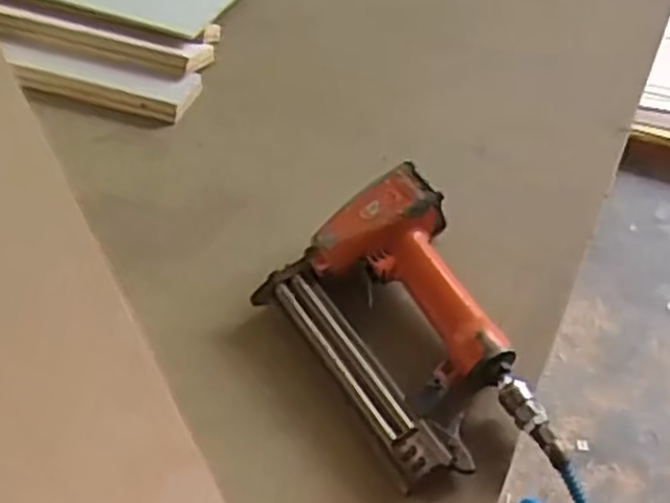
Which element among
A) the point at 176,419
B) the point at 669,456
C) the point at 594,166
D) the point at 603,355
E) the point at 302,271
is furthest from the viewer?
the point at 603,355

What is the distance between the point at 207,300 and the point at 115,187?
6.46 inches

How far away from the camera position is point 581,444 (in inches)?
54.69

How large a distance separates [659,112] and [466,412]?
4.478 feet

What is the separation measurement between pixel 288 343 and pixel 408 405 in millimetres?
110

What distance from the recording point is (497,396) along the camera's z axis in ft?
2.012

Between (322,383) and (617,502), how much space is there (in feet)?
2.917

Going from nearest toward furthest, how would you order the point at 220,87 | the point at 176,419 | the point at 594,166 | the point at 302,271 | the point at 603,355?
the point at 176,419 → the point at 302,271 → the point at 594,166 → the point at 220,87 → the point at 603,355

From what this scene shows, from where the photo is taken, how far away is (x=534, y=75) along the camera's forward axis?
85.5 cm

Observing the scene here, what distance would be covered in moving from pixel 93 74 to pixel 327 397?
463mm

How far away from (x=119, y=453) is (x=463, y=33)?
0.636m

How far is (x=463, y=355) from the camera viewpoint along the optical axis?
61.7 cm

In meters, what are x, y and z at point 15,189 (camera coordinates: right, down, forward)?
(-0.214, -0.041, 0.556)

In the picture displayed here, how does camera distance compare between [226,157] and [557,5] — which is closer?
[226,157]

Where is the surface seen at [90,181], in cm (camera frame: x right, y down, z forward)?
(-23.2, -6.7, 78.8)

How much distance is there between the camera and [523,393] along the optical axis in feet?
1.935

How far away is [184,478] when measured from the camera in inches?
17.06

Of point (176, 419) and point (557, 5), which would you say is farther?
point (557, 5)

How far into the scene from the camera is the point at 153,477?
436mm

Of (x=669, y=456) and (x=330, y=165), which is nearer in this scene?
(x=330, y=165)

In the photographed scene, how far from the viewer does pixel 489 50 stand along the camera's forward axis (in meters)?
0.890

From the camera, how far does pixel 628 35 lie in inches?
34.12

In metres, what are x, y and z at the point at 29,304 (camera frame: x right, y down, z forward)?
(-0.184, 0.032, 0.502)
